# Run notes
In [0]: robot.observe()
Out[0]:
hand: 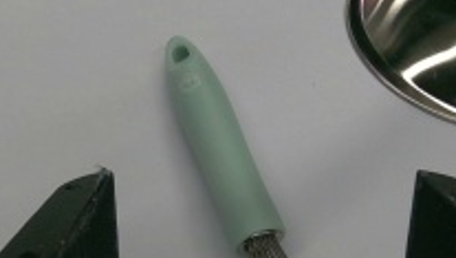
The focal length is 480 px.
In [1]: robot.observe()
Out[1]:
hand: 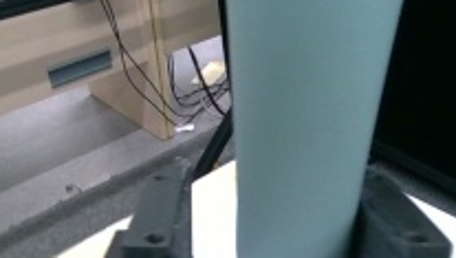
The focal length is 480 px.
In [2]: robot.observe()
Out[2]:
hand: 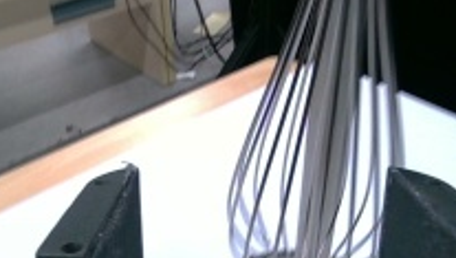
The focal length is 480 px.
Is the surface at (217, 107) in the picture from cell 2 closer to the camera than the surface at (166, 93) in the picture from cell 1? yes
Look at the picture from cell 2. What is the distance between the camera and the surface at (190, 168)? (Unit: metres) 0.455
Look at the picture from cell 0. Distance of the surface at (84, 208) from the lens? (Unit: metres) 0.084
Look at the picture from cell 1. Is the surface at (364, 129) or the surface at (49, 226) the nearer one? surface at (364, 129)
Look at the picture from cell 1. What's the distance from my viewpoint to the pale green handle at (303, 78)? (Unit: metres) 0.073
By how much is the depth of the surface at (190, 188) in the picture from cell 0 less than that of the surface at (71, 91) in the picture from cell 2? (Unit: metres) 1.599
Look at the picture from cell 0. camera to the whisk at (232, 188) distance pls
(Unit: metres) 0.194
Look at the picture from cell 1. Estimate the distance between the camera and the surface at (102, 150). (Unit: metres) 1.787
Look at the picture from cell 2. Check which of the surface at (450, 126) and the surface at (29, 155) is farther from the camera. surface at (29, 155)
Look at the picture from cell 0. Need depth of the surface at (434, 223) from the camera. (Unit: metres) 0.092
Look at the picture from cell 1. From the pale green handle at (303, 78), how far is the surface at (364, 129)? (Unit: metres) 0.016
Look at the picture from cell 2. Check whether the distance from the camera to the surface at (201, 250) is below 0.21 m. no
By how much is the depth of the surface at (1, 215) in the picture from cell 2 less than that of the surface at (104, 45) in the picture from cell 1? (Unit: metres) 1.115
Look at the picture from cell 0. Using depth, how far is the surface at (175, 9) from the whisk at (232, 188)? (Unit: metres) 0.137
